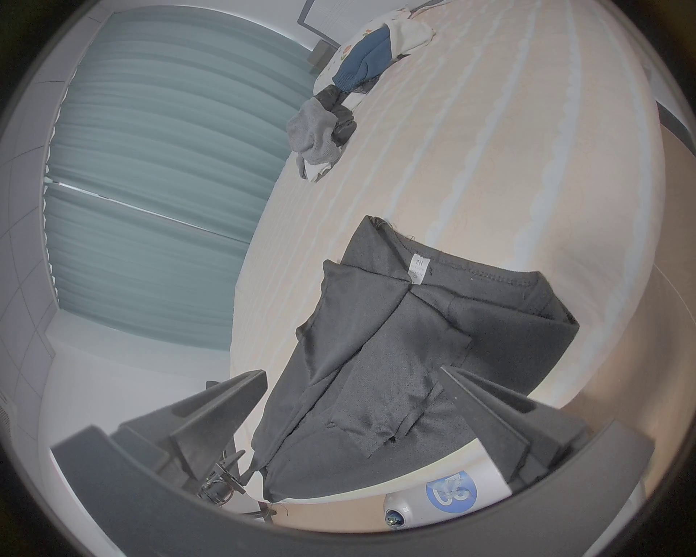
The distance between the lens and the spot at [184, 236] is 1287 mm.
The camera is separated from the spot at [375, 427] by 132 mm.
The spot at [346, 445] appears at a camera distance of 158 mm.
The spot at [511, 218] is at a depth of 108 mm.
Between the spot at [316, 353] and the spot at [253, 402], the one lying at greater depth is the spot at [316, 353].
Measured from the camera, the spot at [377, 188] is 244 mm away.
